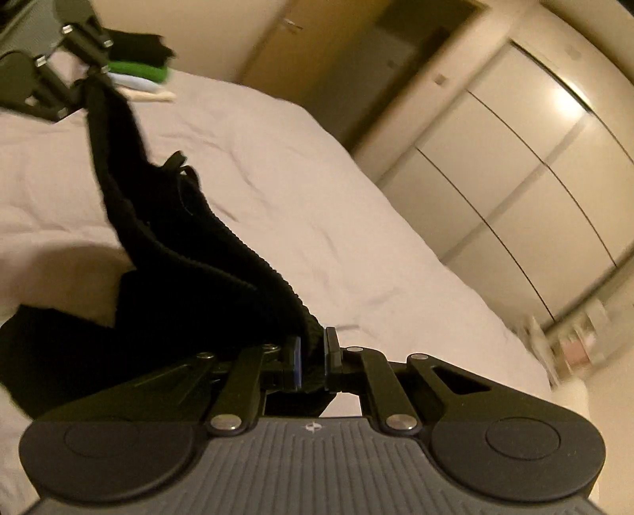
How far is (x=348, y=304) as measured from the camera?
2.043 ft

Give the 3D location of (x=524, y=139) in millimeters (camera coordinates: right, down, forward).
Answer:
(1554, -971, 1676)

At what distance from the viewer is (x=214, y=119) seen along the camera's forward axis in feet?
2.518

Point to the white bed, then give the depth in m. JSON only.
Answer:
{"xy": [317, 205], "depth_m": 0.825}

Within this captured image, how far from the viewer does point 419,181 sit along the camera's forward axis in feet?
7.665

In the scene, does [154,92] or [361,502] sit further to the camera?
[154,92]

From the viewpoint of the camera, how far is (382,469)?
44 mm

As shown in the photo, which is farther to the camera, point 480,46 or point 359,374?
point 480,46

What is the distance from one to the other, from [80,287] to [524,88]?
8.733 feet

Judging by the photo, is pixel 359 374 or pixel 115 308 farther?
pixel 115 308

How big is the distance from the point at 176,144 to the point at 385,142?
2134mm

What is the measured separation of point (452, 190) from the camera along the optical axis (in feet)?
7.125

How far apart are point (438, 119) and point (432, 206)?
0.759 m

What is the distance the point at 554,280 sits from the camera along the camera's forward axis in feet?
5.569

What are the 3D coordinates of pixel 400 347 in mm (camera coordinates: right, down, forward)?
(161, 152, 544)

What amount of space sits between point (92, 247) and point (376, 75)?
3232 mm

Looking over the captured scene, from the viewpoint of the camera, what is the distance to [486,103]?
1797 millimetres

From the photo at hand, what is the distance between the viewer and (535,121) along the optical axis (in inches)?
61.68
